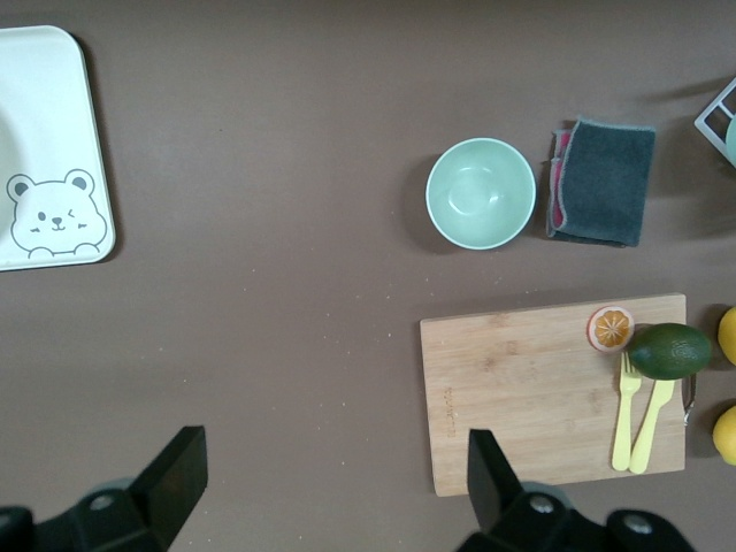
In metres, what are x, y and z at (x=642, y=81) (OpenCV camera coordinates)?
(0.320, -0.232, 0.519)

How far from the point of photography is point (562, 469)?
0.578 meters

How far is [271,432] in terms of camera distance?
0.581 metres

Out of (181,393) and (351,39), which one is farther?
(181,393)

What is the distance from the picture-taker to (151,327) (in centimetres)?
56.0

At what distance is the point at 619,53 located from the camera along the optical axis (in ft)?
1.690

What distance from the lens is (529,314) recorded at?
0.546 metres

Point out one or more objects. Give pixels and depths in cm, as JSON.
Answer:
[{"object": "board", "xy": [552, 391], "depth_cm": 56.0}, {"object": "avocado", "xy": [671, 351], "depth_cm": 49.0}]

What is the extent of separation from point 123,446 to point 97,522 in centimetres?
57.8

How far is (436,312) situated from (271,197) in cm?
24.6

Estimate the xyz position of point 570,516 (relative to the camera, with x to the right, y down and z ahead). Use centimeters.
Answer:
(4.6, 5.5, 10.1)

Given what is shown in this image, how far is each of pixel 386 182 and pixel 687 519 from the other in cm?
61.0

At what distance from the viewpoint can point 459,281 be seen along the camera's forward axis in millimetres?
553

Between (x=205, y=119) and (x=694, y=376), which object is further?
(x=694, y=376)

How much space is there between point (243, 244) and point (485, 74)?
353mm

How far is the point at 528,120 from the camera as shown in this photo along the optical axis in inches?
20.69

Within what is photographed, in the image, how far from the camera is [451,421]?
1.861ft
